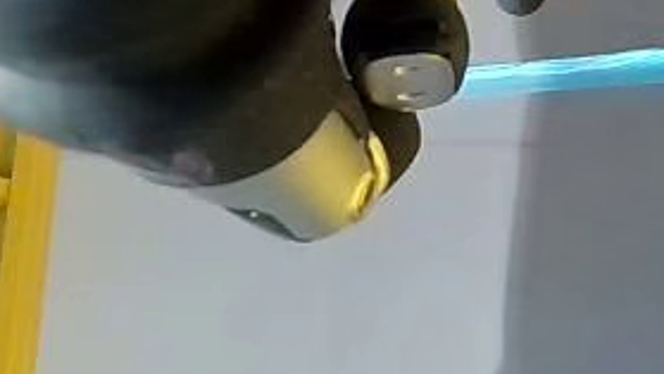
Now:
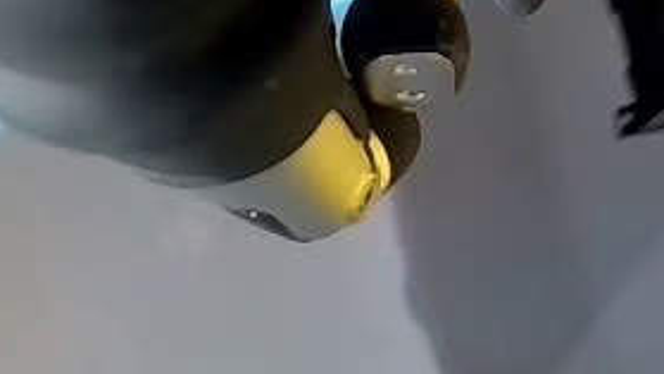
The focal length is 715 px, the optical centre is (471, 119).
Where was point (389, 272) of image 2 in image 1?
[481, 358]
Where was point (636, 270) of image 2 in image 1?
out of view
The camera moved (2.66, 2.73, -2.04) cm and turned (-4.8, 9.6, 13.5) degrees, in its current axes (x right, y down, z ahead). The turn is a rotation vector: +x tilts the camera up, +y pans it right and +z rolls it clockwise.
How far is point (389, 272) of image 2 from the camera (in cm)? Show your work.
Same point in image 1: (481, 358)
Lens distortion: small
Without the rotation = (481, 358) rotated by (4.8, -9.6, -13.5) degrees = (411, 300)
Shift in y = 300 - 272 = 28 px
Pixels from centre = 300 - 119 = 181 px
Depth = (focal length × move down - pixels from centre × move ahead) / shift = (715 × 2.73 - 181 × (-2.04)) / 28 = (1951.95 - (-369.24)) / 28 = 2321.19 / 28 = 82.9 cm
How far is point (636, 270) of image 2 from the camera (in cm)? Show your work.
Same point in image 1: out of view, so can't triangulate
Estimated depth ≈ 78.5 cm
